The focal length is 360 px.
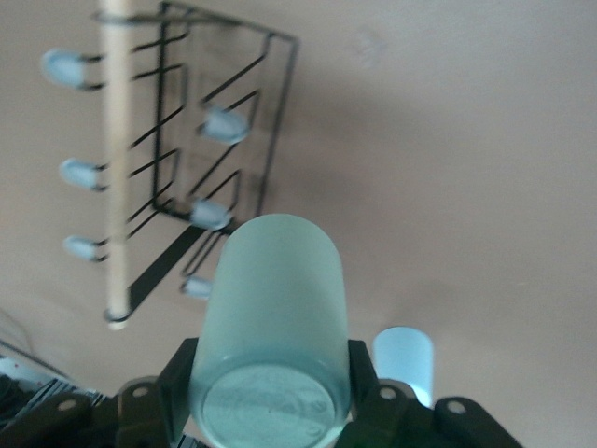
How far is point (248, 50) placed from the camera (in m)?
0.343

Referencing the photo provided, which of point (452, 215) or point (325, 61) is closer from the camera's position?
point (325, 61)

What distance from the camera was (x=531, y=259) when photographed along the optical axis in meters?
0.387

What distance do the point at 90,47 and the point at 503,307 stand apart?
53.9 centimetres

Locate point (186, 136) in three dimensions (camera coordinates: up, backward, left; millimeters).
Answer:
(99, -400, 128)

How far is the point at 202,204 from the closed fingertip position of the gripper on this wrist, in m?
0.134

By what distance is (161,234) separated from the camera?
18.64 inches

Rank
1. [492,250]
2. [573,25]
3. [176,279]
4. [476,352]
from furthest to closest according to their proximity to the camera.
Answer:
[176,279] > [476,352] > [492,250] > [573,25]

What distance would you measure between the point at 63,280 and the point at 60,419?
0.553 m

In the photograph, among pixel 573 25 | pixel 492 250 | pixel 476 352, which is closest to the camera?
pixel 573 25

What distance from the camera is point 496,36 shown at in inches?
11.76

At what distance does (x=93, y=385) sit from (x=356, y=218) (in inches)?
24.61

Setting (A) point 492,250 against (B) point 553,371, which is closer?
(A) point 492,250

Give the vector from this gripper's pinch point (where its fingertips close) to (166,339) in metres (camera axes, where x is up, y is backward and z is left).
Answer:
(-0.123, -0.412, 0.205)

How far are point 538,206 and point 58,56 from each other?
42.1 cm

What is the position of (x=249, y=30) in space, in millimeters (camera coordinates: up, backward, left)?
(182, -334, 48)

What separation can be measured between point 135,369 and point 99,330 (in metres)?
0.095

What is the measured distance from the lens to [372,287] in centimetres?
44.7

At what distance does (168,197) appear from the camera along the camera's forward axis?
0.444 metres

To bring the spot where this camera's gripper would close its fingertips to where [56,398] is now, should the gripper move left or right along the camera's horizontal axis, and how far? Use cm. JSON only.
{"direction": "left", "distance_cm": 6.2}

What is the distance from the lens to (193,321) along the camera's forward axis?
54.4cm

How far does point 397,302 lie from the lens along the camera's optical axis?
0.450m

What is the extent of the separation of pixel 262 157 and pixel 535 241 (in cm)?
30.3

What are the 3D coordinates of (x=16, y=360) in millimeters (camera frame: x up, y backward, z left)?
(-264, -698, 555)

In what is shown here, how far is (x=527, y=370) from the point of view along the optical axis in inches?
18.02

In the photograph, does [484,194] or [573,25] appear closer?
[573,25]

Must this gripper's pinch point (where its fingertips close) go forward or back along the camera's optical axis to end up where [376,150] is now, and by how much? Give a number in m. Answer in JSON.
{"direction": "forward", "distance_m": 0.201}
